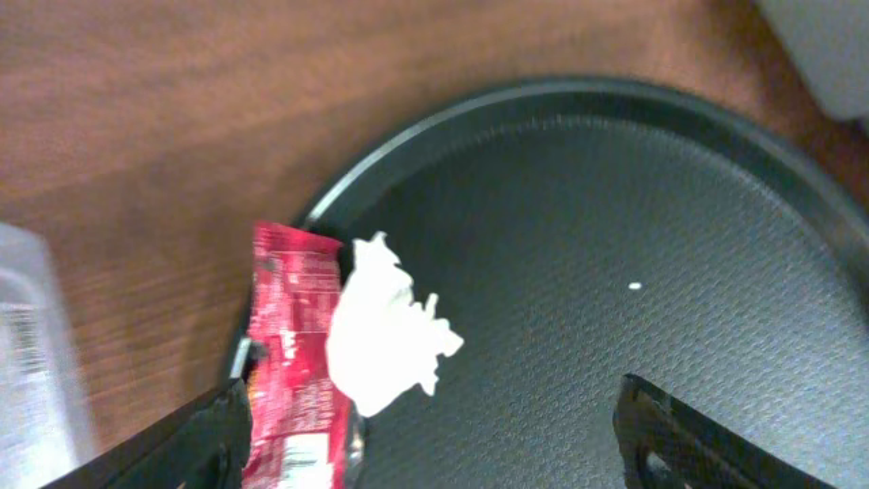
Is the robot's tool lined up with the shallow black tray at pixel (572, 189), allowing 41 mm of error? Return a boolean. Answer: false
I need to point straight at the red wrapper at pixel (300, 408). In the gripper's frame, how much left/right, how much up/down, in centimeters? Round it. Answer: Go 6 cm left and 7 cm down.
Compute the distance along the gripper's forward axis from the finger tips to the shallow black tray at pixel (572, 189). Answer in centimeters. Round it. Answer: Roughly 16 cm ahead of the tips.
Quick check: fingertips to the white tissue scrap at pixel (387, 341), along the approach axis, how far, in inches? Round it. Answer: 3 in more.
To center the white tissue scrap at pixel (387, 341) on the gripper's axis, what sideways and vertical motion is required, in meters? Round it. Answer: Shift 0.02 m left and 0.04 m down.
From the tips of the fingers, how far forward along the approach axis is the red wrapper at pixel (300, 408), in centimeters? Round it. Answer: 7 cm from the fingertips.
